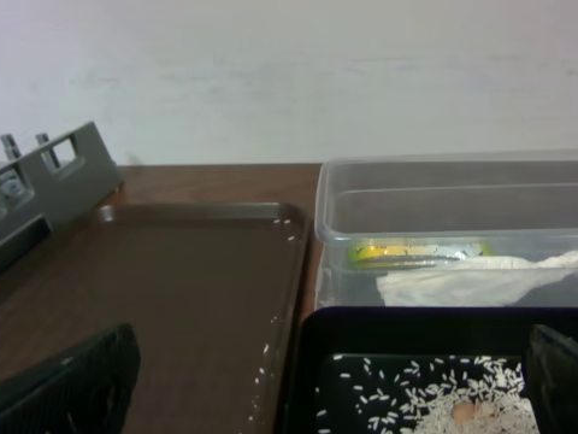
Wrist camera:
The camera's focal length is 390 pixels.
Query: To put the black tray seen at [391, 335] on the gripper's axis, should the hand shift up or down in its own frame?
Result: Down.
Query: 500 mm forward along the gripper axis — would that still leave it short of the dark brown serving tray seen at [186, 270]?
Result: No.
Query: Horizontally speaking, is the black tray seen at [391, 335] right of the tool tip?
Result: Yes.
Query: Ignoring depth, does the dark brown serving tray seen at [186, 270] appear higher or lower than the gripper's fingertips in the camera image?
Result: Higher.
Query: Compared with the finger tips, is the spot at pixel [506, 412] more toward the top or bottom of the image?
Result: Bottom.
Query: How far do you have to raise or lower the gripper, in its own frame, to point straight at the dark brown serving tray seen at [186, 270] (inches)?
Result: 5.7 in down.
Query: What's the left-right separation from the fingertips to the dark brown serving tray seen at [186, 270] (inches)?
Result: 5.6 in left.
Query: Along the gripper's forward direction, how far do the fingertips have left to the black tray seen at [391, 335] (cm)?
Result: 15.5 cm.
